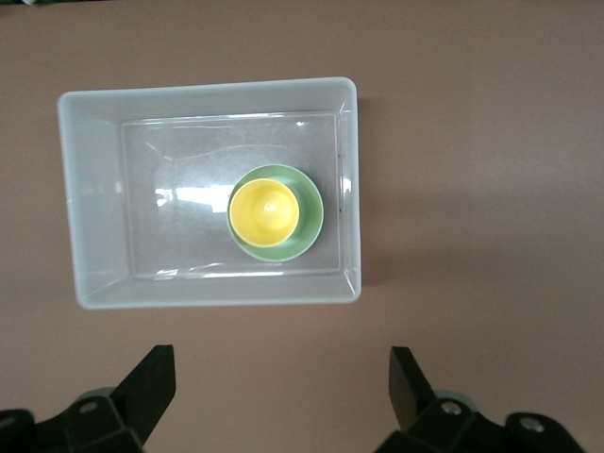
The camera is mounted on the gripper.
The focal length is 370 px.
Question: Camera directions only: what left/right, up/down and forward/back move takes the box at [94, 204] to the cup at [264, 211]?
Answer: Right 21.1 cm, down 1.1 cm and back 2.0 cm.

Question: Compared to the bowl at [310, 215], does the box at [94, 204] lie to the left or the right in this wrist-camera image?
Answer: Left.

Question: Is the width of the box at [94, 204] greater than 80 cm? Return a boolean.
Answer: False

